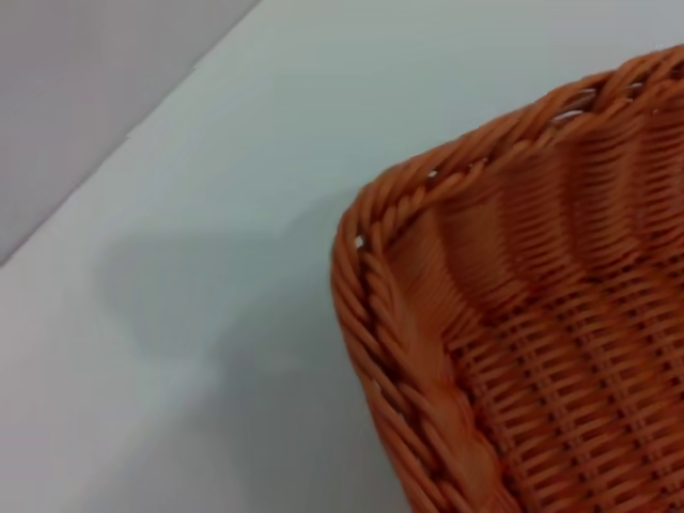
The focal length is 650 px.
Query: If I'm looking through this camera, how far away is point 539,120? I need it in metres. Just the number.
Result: 0.194
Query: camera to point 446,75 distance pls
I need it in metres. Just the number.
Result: 0.294
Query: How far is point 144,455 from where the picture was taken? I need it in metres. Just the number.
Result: 0.252
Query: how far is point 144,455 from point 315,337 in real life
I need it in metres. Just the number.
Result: 0.079
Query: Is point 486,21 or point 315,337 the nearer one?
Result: point 315,337
